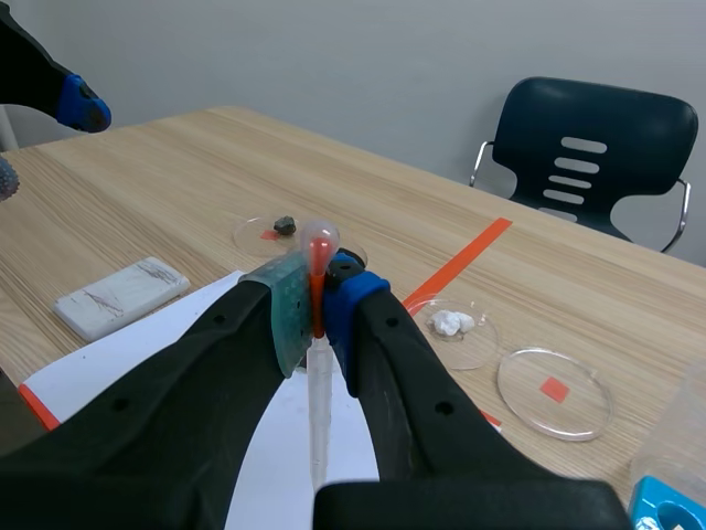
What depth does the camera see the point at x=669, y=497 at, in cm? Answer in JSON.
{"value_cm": 21.1}
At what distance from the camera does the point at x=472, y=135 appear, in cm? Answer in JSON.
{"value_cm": 128.8}
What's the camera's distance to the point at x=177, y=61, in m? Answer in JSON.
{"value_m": 1.467}
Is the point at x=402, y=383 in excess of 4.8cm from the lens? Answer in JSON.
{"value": true}
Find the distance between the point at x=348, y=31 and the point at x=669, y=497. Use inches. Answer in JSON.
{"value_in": 51.4}
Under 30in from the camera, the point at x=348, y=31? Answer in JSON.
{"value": false}
